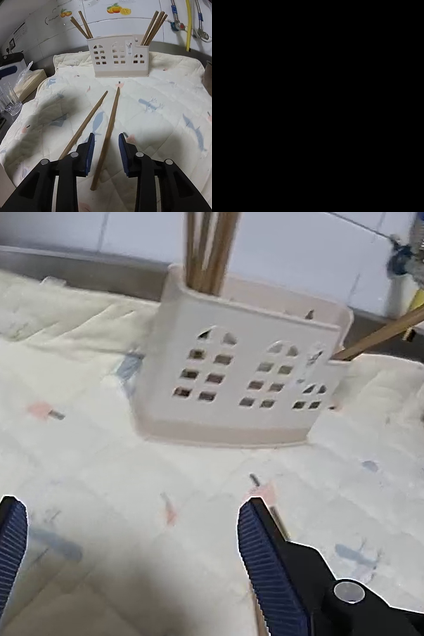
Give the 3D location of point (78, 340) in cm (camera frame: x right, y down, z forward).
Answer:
(-13.0, -8.2, 40.6)

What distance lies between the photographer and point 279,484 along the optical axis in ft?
1.29

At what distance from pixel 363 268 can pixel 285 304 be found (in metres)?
0.20

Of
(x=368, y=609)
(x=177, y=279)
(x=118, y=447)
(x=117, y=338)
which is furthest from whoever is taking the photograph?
(x=117, y=338)

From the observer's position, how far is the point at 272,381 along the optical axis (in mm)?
378

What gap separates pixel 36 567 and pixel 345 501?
0.29 meters

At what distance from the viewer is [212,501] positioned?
353mm

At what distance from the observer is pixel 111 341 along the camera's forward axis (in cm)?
41.9

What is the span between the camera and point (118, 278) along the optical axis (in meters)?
0.40

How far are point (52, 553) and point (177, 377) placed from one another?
0.558ft

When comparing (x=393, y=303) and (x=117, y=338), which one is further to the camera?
(x=393, y=303)

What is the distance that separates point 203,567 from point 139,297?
0.27m

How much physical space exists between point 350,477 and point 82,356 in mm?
308

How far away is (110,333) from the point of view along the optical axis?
41.3 centimetres

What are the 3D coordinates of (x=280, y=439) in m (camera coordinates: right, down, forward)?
(0.071, 0.016, 0.441)

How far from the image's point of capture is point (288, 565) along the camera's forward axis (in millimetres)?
90

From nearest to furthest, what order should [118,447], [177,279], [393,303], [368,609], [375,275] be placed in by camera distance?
[368,609]
[177,279]
[118,447]
[375,275]
[393,303]

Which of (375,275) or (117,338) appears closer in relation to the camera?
(117,338)

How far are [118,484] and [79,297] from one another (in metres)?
0.18

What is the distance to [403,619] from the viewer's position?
2.94 inches

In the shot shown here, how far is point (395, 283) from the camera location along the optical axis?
55.3 centimetres

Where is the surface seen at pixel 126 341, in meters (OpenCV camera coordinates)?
(-0.085, -0.083, 0.425)

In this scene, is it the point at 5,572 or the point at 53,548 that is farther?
the point at 53,548
